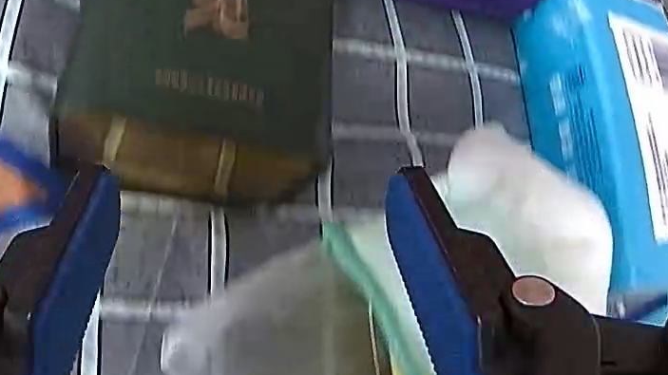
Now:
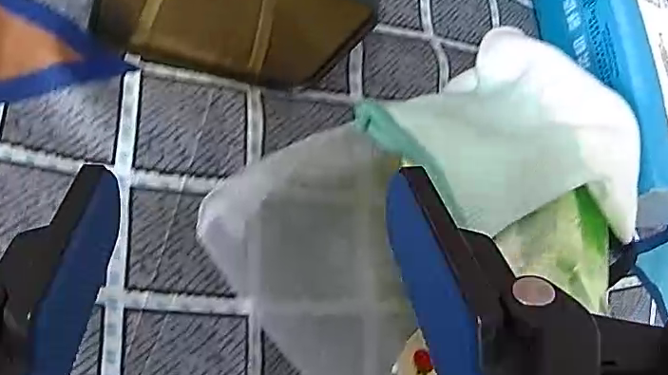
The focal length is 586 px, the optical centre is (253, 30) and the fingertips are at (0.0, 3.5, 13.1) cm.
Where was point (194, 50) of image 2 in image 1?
[157, 177]
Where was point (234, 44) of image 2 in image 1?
[197, 169]
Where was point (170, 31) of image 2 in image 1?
[133, 160]
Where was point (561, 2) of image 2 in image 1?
[547, 81]
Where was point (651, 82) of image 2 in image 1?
[635, 170]
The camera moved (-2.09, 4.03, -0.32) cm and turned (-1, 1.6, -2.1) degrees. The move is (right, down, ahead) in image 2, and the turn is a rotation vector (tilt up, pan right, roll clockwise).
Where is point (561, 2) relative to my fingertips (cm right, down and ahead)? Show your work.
Match in image 1: (547, 81)
Lens distortion: too large to triangulate
Estimated depth ~ 27.1 cm
Right of the camera ~ 15.8 cm
Down from the camera ~ -1.4 cm
From the fingertips = (right, down, depth) - fingertips = (15.8, -1.4, 27.1) - (0.0, 3.5, 13.1) = (15.8, -4.9, 14.0) cm
Would closing now pinch that exact spot? no
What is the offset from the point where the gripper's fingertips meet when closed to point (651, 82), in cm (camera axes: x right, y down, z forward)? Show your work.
Match in image 1: (635, 170)
Lens distortion: too large to triangulate
Estimated depth ~ 21.1 cm
Right of the camera ~ 17.3 cm
Down from the camera ~ 2.2 cm
From the fingertips = (right, down, depth) - fingertips = (17.3, 2.2, 21.1) - (0.0, 3.5, 13.1) = (17.3, -1.3, 8.0) cm
Would closing now pinch that exact spot? no
